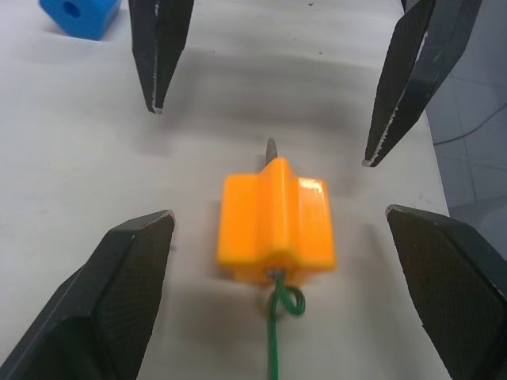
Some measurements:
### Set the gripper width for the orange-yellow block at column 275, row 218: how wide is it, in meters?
roughly 0.031 meters

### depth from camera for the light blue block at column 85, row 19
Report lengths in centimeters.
roughly 15.0 centimeters

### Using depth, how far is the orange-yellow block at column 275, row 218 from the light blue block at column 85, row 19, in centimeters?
roughly 14.3 centimeters

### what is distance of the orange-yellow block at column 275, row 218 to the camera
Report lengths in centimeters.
roughly 8.2 centimeters

